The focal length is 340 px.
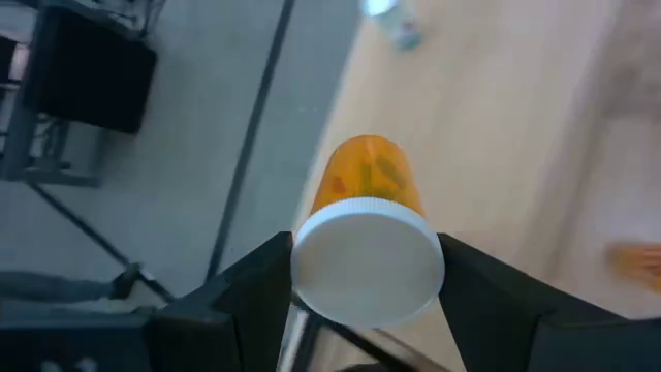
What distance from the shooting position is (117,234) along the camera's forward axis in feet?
7.817

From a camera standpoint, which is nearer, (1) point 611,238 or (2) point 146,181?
(1) point 611,238

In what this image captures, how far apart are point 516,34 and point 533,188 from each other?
11.7 centimetres

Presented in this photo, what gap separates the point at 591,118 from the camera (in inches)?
13.35

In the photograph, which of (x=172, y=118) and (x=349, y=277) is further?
(x=172, y=118)

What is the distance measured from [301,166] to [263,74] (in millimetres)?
574

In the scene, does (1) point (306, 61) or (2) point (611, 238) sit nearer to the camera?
(2) point (611, 238)

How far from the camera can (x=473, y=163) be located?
10.16 inches

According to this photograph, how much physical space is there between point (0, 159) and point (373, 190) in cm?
298.0

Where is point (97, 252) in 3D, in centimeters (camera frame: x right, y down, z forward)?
(-181.1, 48.8, 254.3)

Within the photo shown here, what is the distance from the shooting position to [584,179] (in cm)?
33.8

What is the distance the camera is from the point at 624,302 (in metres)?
0.313

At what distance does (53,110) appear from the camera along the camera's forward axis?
1.900 metres

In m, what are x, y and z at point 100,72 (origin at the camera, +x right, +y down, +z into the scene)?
(-1.438, -0.718, 2.044)

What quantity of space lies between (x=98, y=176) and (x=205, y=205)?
52.14 inches

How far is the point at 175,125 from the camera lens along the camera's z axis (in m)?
2.132

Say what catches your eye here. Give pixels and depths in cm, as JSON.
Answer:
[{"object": "white cap", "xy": [308, 257], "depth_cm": 9.2}, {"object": "orange medicine bottle", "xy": [368, 181], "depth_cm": 10.8}]

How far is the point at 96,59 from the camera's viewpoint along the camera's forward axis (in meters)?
2.007
